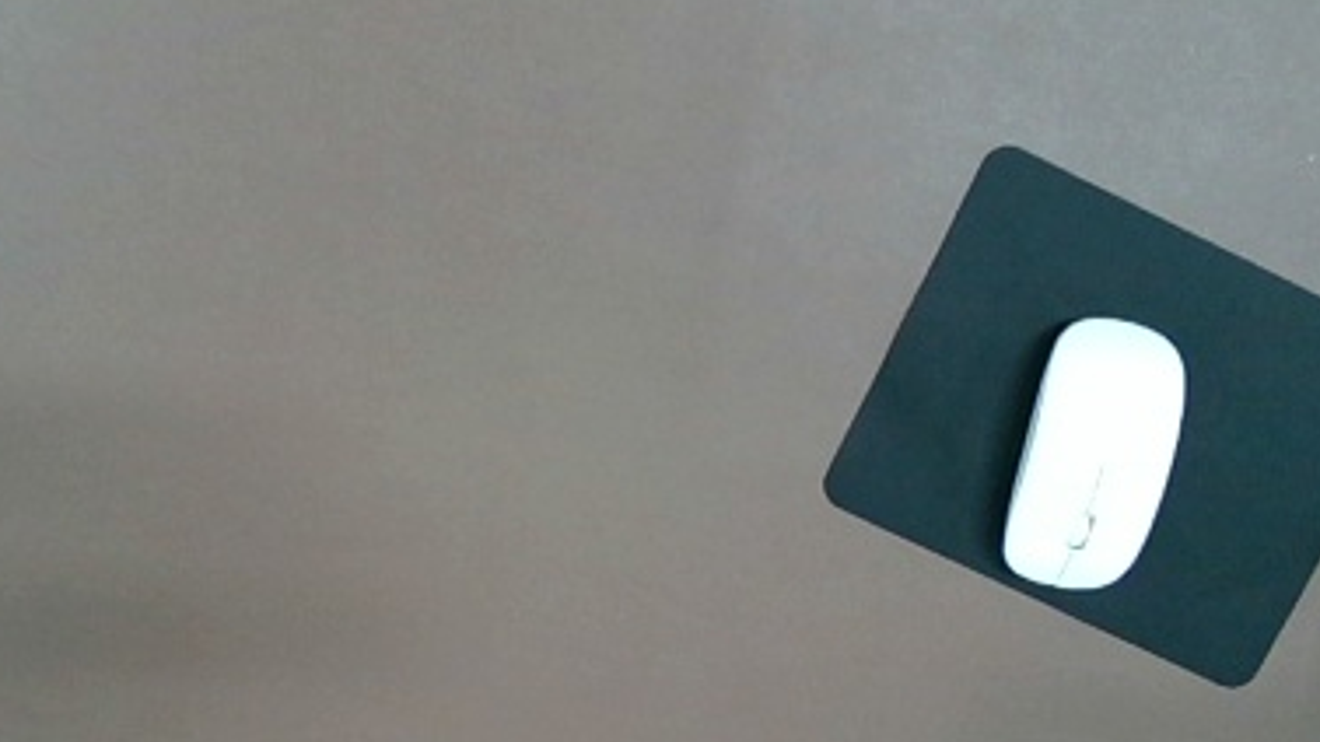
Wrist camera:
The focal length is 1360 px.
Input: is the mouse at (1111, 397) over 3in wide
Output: No.
